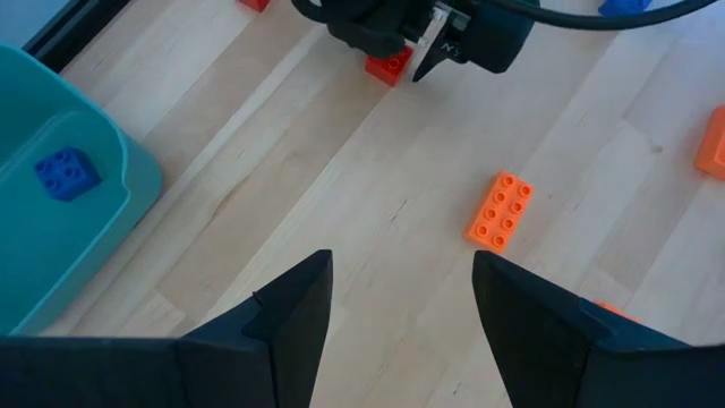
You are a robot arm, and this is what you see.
Question: How far away from the fingertips is the blue brick at column 66, row 173?
Answer: around 30.7 centimetres

Question: How far does the TCP still need to travel forward to reach the level of the teal bin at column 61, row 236?
Answer: around 17.9 centimetres

Question: gripper pushed 10 centimetres where it points... still short of the orange block at column 494, row 222? Reply YES or NO.
Answer: YES

Question: Does the orange block at column 494, row 222 lie on the left-hand or right-hand side of the gripper?
Answer: right

